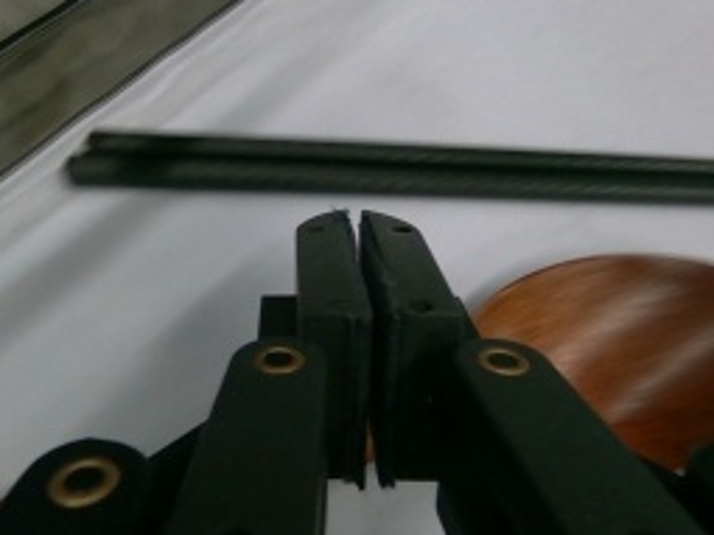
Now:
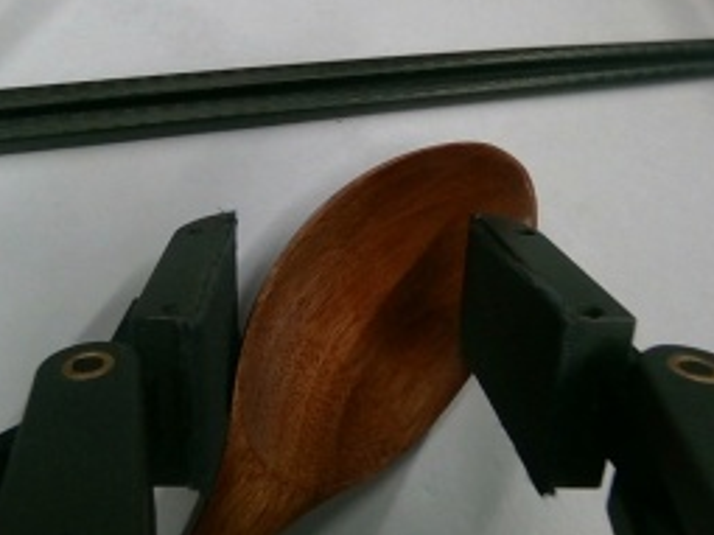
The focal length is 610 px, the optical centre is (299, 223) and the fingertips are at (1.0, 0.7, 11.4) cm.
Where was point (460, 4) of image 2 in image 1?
[685, 111]
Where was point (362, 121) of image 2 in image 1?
[591, 210]
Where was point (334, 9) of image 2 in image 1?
[566, 103]
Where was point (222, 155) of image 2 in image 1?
[461, 220]
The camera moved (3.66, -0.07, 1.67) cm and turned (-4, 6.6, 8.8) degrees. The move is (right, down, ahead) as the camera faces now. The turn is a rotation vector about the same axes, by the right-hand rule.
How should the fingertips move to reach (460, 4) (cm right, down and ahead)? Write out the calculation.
In image 1: (685, 111)
Lens distortion: small
Corrected for the turn = (685, 111) rotated by (4, -6.6, -8.8) degrees = (576, 24)
Parallax in x = 576 - 460 = 116 px
Pixels from centre = 576 - 299 = 277 px
Depth = (focal length * move right - pixels from centre * move ahead) / parallax = (610 * 3.66 - 277 * 1.67) / 116 = (2232.6 - 462.59) / 116 = 1770.01 / 116 = 15.3 cm
Right of the camera = (x - centre x) * depth / focal length = (460 - 299) * 15.3 / 610 = 4.0 cm
Down from the camera = (y - centre y) * depth / focal length = (4 - 223) * 15.3 / 610 = -5.5 cm
From the fingertips = (right, down, depth) - fingertips = (4.0, -5.5, 15.3) - (1.0, 0.7, 11.4) = (3.0, -6.2, 3.9) cm
Between the fingers? no
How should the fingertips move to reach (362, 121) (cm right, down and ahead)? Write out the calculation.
In image 1: (591, 210)
Lens distortion: small
Corrected for the turn = (591, 210) rotated by (4, -6.6, -8.8) degrees = (502, 131)
Parallax in x = 502 - 362 = 140 px
Pixels from centre = 502 - 299 = 203 px
Depth = (focal length * move right - pixels from centre * move ahead) / parallax = (610 * 3.66 - 203 * 1.67) / 140 = (2232.6 - 339.01) / 140 = 1893.59 / 140 = 13.5 cm
Right of the camera = (x - centre x) * depth / focal length = (362 - 299) * 13.5 / 610 = 1.4 cm
Down from the camera = (y - centre y) * depth / focal length = (121 - 223) * 13.5 / 610 = -2.3 cm
From the fingertips = (right, down, depth) - fingertips = (1.4, -2.3, 13.5) - (1.0, 0.7, 11.4) = (0.4, -3.0, 2.1) cm
Between the fingers? no
